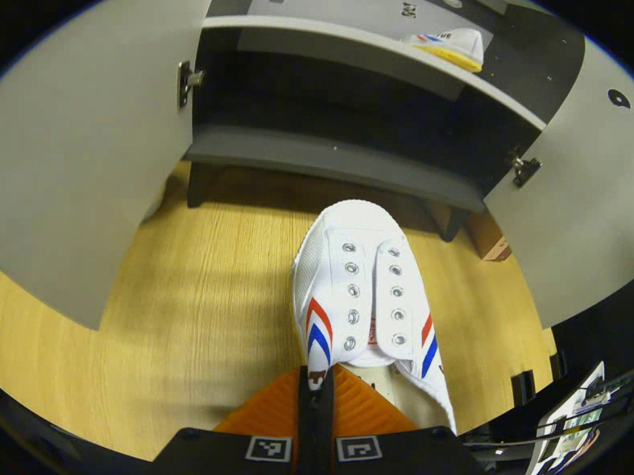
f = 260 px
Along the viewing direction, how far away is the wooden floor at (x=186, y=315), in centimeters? 17.0 centimeters.
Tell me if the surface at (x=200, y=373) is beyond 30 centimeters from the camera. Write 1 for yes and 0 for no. 0
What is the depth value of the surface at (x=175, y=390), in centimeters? 13.2 centimeters.
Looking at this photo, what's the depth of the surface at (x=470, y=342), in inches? 8.2 inches.
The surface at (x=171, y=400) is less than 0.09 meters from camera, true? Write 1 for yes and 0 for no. 0
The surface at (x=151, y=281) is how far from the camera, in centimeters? 17.8 centimeters.
